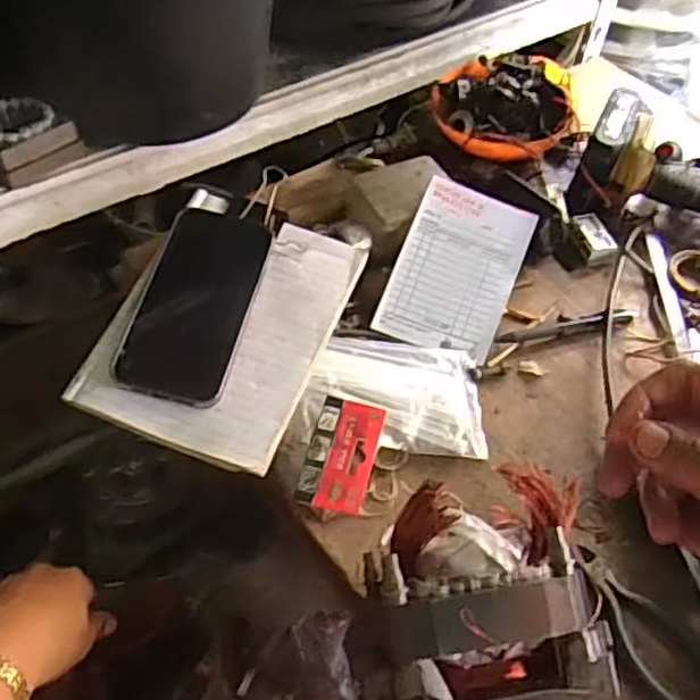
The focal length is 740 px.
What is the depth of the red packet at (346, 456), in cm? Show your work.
Opposite edges: (352, 401), (324, 513)
True span ~ 8.0 cm
Span in the image = sqrt((352 - 324)**2 + (513 - 401)**2) = 115 px
Distance from the camera = focal length * true span / span in the image = 740 * 8.0 / 115 = 51.5 cm
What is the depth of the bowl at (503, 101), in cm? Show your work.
Opposite edges: (430, 108), (574, 108)
True span ~ 14.6 cm
Span in the image = 574 - 430 = 144 px
Distance from the camera = focal length * true span / span in the image = 740 * 14.6 / 144 = 75.0 cm
